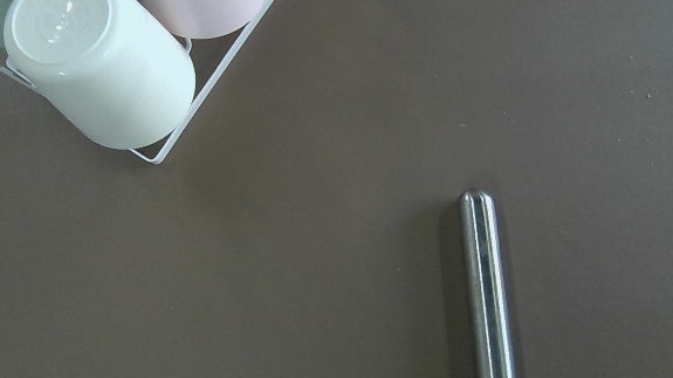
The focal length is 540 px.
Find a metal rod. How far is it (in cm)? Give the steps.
Position in the image: (487, 290)
Opposite edges: (470, 299), (504, 295)
Span in pixels = √((504 - 470)² + (299 - 295)²) = 34 px
Physical span ≈ 2.1 cm
Depth = focal length · physical span / span in pixels = 540 · 2.1 / 34 = 33.4 cm
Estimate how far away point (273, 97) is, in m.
0.40
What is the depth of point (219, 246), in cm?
37.4
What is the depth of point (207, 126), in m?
0.39
